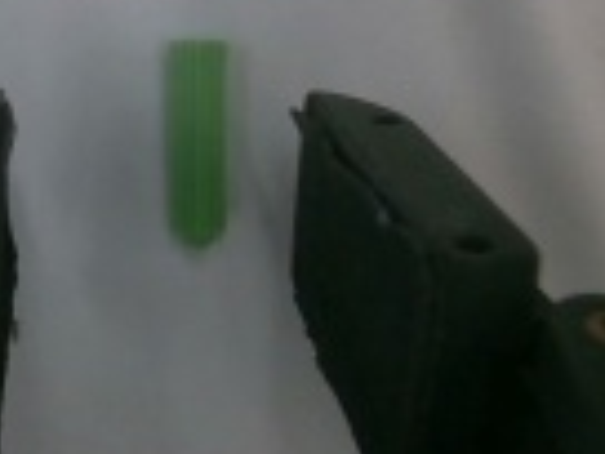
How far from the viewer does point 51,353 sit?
0.126 metres

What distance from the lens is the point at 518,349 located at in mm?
76

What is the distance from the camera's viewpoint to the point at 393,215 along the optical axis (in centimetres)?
8.0

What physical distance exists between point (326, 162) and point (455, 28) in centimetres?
4.4

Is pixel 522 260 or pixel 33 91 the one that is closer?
pixel 522 260

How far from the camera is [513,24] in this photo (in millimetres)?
127

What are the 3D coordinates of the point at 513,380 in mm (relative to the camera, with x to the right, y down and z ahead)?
(14, 11, 77)

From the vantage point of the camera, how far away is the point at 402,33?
12.5 cm

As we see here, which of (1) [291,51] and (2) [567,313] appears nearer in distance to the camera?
(2) [567,313]

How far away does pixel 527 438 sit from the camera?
7.4 centimetres

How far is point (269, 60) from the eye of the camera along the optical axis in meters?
0.123

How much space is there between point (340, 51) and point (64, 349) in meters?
0.052

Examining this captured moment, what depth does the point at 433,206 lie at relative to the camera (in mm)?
79

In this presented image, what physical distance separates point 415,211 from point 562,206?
0.059 meters

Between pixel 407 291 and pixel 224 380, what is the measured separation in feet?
0.190

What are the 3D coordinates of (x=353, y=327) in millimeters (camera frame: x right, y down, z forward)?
(4, 8, 86)

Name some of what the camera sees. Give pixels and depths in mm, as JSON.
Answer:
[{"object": "small green plug", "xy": [197, 149], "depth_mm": 119}]
